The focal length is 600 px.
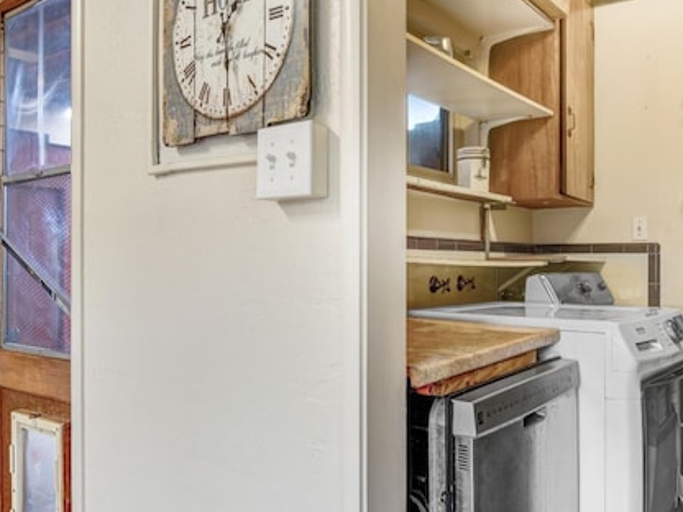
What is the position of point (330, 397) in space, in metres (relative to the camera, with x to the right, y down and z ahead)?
(-0.02, 0.23, 0.97)

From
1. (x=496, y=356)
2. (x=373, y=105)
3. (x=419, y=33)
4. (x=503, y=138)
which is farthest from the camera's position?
(x=503, y=138)

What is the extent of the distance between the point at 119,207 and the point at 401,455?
809mm

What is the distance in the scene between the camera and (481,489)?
1.20m

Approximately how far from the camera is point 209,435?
1.15 m

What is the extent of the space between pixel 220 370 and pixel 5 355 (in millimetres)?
1116

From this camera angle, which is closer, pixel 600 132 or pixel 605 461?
pixel 605 461

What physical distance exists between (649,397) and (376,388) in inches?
39.8

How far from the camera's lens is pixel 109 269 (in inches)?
54.0

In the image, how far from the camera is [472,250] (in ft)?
8.74

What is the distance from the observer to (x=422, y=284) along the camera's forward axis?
2350 millimetres

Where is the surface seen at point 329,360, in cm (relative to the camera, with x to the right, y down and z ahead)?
(-2, 17, 98)

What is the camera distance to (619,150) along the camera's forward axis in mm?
2871

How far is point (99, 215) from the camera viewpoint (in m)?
1.40

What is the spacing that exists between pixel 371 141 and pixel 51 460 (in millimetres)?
1428

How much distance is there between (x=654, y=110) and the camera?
2766mm

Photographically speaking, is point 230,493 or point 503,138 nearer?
point 230,493

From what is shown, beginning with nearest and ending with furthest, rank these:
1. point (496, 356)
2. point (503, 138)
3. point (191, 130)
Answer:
point (191, 130)
point (496, 356)
point (503, 138)

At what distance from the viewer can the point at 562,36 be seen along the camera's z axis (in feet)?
8.61

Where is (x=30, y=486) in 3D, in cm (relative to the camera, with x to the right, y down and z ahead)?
(-93, 69, 184)

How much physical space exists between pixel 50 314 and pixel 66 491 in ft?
1.66

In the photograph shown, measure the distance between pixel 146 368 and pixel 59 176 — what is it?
0.79m

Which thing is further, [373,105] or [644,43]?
[644,43]
